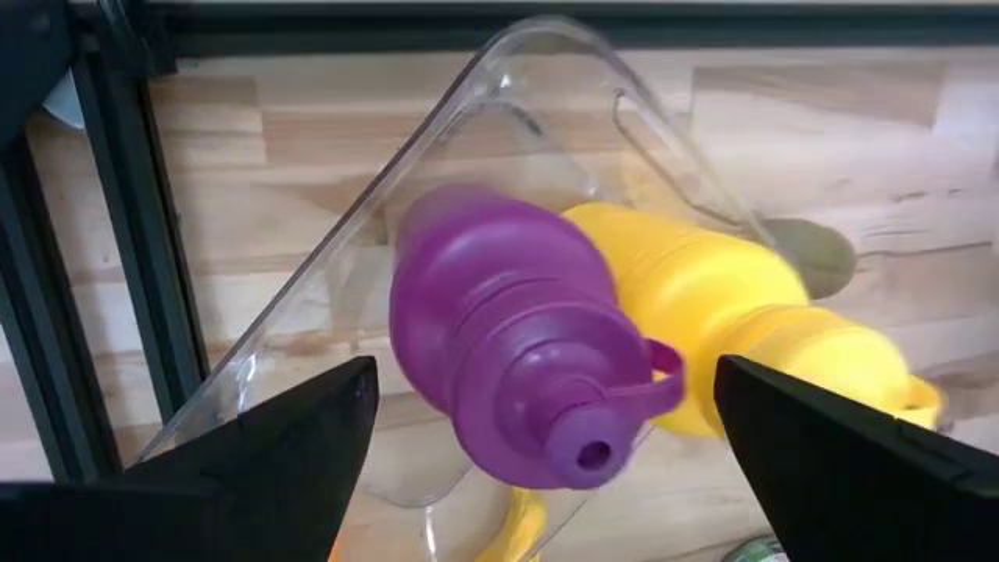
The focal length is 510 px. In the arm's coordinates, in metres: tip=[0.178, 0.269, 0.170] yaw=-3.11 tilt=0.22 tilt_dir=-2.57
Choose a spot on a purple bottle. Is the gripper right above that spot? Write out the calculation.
Purple bottle: pixel (508, 359)
Going straight down, the gripper lands at: (550, 373)
Gap right in the image ≈ -0.010 m
Gap up in the image ≈ 0.005 m
Image right, in the arm's axes = (cos(yaw), sin(yaw)) = (cos(-3.11), sin(-3.11)) = (-1.000, -0.032)
Image up, in the arm's axes = (-sin(yaw), cos(yaw)) = (0.032, -1.000)
Move = gap right × image right + gap up × image up = -0.010 × (-1.000, -0.032) + 0.005 × (0.032, -1.000) = (0.010, -0.005) m
New position = tip + move = (0.178, 0.269) + (0.010, -0.005) = (0.188, 0.264) m
Distance to move = √(0.010² + (-0.005)²) = 0.011 m
Lined up (within 0.02 m)? 0.011 < 0.02, so yes
